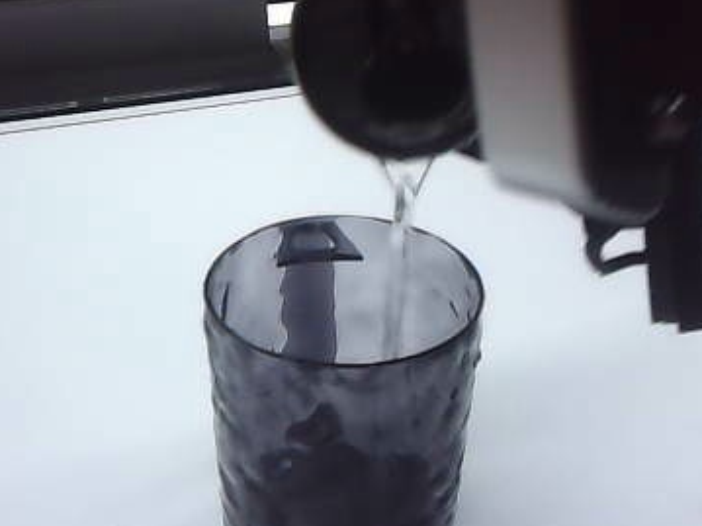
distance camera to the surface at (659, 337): 38.9 cm
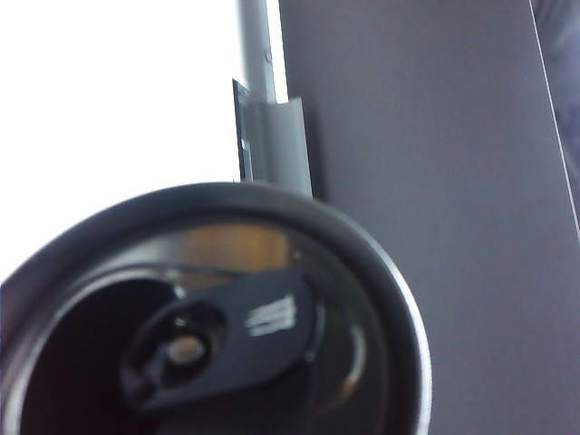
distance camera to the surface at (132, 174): 29.6 cm
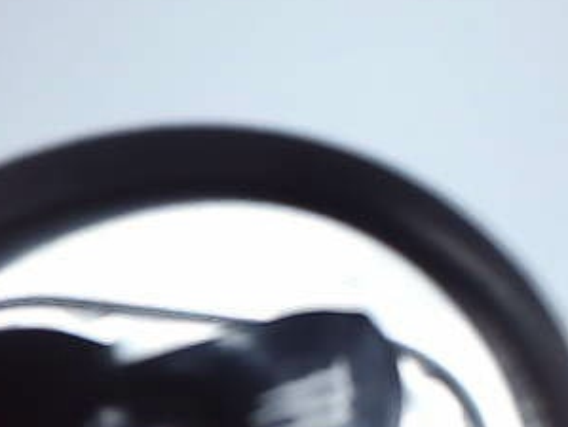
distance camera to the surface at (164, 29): 43.1 cm
